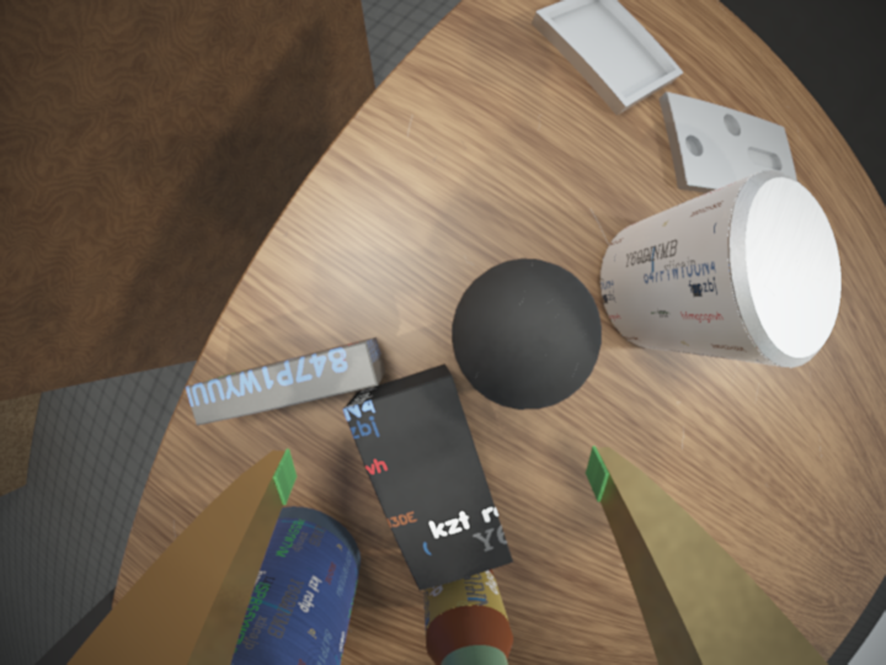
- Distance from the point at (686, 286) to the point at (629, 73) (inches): 6.7 in
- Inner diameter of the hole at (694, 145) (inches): 0.6 in
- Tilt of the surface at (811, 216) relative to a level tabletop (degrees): 0°
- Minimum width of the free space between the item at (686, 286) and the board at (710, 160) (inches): 1.2 in
